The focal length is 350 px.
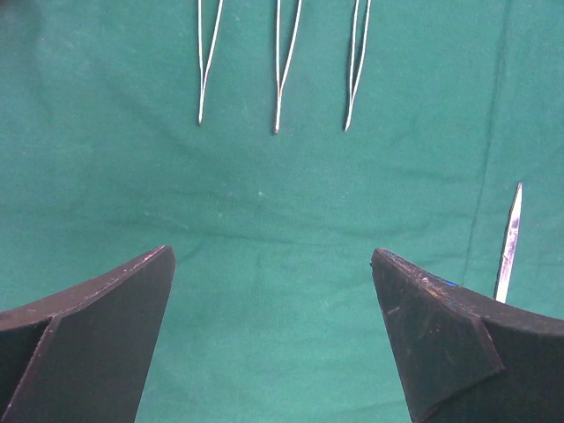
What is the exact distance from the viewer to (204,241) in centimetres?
24.6

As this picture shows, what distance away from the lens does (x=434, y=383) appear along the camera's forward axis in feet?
0.303

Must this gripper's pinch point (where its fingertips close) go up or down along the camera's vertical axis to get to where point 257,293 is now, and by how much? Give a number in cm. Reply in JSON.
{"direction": "down", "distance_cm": 4.1}

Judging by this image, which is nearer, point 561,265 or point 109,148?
point 109,148

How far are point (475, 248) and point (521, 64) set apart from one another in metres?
0.155

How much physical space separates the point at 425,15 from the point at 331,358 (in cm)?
27.5

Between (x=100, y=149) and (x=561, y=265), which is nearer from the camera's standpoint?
(x=100, y=149)

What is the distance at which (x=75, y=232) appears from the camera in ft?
0.751

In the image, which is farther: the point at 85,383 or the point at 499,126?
the point at 499,126

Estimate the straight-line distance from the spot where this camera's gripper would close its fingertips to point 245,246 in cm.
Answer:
10.4

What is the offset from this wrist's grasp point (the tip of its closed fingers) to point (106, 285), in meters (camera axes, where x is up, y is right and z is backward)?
(-0.002, -0.047, 0.051)

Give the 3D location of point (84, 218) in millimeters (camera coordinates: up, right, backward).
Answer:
(-2, -127, -229)

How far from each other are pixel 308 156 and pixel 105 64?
14.9cm

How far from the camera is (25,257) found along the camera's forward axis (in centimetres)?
22.5

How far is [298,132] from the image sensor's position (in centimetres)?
25.1

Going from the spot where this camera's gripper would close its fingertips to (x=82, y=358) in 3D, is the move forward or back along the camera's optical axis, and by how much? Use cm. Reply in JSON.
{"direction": "back", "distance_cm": 6.9}

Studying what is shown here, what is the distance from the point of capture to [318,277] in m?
0.265

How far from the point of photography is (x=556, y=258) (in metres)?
0.307

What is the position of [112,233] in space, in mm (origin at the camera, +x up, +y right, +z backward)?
(-13, -110, -233)

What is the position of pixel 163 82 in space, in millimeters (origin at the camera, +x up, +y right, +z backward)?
(88, -75, -230)

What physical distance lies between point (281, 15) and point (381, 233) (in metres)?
0.176

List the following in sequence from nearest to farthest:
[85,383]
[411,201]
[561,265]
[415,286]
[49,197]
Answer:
1. [85,383]
2. [415,286]
3. [49,197]
4. [411,201]
5. [561,265]

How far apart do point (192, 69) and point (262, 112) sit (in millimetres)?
55

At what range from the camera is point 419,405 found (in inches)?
4.00

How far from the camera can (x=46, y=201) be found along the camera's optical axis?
223 millimetres

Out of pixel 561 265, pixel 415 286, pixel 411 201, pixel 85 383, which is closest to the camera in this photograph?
pixel 85 383

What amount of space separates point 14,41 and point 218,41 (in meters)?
0.125
